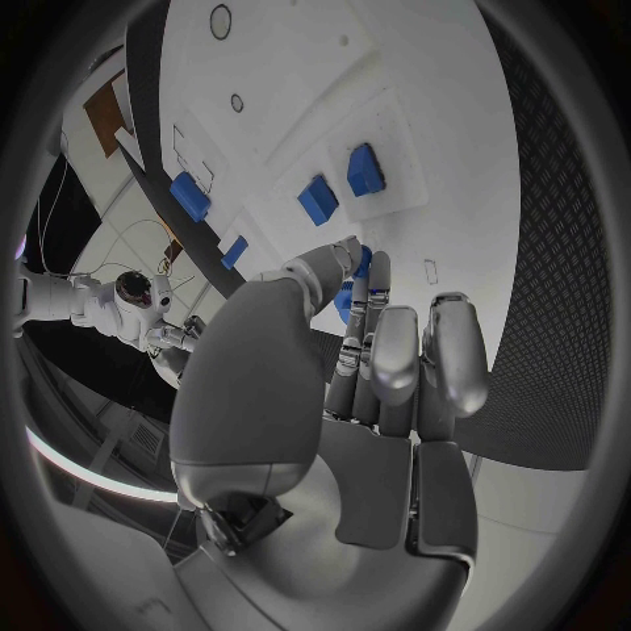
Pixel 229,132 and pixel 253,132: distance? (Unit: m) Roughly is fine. 0.03
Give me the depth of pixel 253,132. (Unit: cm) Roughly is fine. 10
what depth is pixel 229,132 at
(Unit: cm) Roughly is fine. 11
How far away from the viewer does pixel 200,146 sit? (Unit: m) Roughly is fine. 0.12
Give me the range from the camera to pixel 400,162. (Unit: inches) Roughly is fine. 3
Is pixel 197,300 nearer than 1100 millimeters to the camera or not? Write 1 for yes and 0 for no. 0
